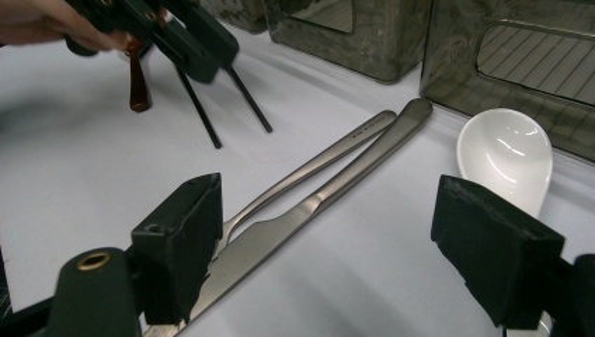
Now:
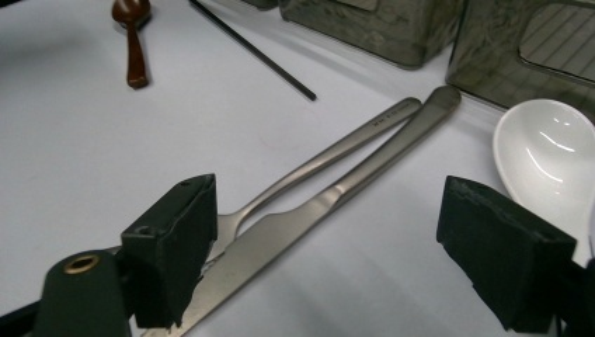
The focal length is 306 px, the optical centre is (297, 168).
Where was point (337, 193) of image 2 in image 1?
[318, 200]
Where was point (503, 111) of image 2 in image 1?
[468, 120]
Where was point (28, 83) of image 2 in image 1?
[41, 110]
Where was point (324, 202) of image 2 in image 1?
[306, 209]
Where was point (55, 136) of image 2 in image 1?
[66, 159]
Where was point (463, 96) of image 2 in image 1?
[436, 107]
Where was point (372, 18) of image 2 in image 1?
[351, 40]
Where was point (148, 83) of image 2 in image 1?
[149, 106]
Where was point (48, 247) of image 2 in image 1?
[61, 259]
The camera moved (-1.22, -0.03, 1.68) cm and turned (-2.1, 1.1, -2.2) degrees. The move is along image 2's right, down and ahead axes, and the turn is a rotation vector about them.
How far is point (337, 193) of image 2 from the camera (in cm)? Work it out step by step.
Match in image 1: (318, 200)
Lens distortion: small
Corrected for the turn = (318, 200) rotated by (2.1, -1.1, 2.2) degrees = (311, 189)
Disparity in x = 311 − 337 = -26 px
Pixels from centre = 311 − 297 = 14 px
Depth = (focal length × move right − pixels from centre × move ahead) ÷ disparity = (306 × (-1.22) − 14 × 1.68) ÷ (-26) = (-373.32 − 23.52) ÷ (-26) = -396.84 ÷ (-26) = 15.3 cm
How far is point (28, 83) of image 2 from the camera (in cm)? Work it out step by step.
Match in image 1: (41, 110)
Lens distortion: small
Corrected for the turn = (41, 110) rotated by (2.1, -1.1, 2.2) degrees = (31, 87)
Disparity in y = 87 − 83 = 4 px, too small to triangulate
Depth by eye ≈ 27.4 cm
